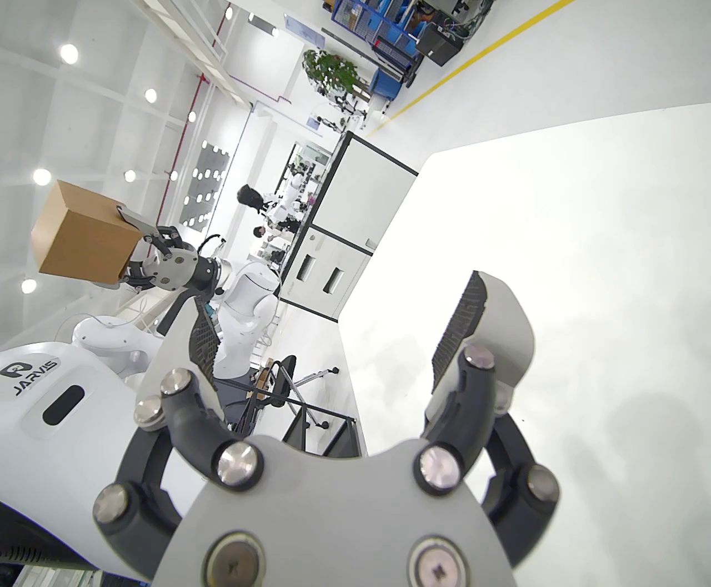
Of the two, the spot at [196, 129] and the spot at [60, 388], the one nearest the camera is the spot at [60, 388].
Relative to the camera, the spot at [367, 302] sits at a depth of 0.735 meters.
The depth of the spot at [344, 274] exceeds that of the spot at [271, 290] by 0.631 meters.
The scene depth at the spot at [121, 75] is 3.404 meters.
The direct distance between the spot at [271, 290] and the spot at [344, 274] works out to 0.646 meters.
The camera sees the spot at [607, 129] at a depth of 0.281 meters.
